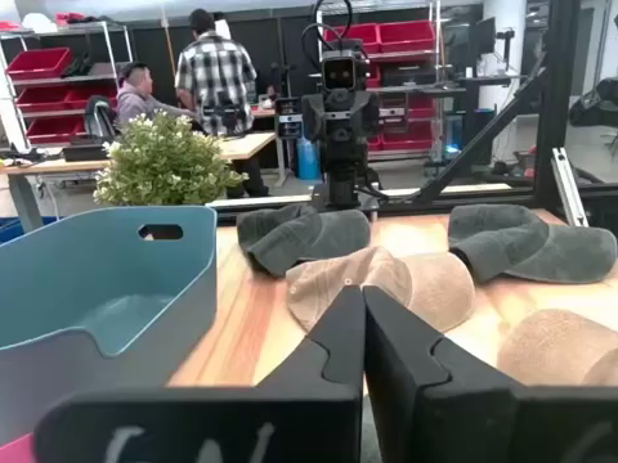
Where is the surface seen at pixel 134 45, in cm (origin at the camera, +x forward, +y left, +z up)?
(368.7, 151.7, 162.1)

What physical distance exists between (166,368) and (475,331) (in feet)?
0.968

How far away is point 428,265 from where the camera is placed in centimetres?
45.8

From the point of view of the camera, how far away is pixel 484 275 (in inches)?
19.24

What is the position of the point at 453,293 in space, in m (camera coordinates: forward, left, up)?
(0.436, -0.154, -0.066)

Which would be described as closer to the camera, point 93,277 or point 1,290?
point 1,290

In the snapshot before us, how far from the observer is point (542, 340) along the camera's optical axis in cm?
32.7

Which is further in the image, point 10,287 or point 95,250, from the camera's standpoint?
point 95,250

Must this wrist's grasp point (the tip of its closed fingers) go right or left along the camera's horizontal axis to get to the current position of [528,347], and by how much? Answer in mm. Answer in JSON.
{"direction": "right", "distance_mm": 163}

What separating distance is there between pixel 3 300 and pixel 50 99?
4.171m

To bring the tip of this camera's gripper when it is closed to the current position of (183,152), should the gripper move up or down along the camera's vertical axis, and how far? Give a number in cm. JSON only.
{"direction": "up", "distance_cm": 12.4}

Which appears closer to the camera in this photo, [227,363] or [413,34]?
[227,363]

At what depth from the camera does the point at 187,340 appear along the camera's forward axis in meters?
0.404

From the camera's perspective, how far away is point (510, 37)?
3.183m

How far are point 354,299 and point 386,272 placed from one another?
34.0cm

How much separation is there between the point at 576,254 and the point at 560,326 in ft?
0.651

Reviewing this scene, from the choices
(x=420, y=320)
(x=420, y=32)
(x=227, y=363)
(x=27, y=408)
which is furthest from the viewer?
(x=420, y=32)

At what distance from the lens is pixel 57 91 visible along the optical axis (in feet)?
12.505

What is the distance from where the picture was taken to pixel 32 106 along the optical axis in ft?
12.537

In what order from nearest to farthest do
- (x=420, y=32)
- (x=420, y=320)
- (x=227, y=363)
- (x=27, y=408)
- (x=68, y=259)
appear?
1. (x=420, y=320)
2. (x=27, y=408)
3. (x=227, y=363)
4. (x=68, y=259)
5. (x=420, y=32)

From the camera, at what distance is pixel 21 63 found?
3.745m

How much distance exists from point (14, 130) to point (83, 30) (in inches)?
43.55

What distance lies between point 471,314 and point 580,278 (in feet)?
0.525

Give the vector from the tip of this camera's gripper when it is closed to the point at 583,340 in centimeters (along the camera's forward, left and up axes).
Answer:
(20.5, -20.0, -6.5)

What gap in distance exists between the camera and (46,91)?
3.811 meters

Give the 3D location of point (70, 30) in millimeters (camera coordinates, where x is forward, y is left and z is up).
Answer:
(3674, 2063, 1743)

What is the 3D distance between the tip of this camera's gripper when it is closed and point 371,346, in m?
0.025
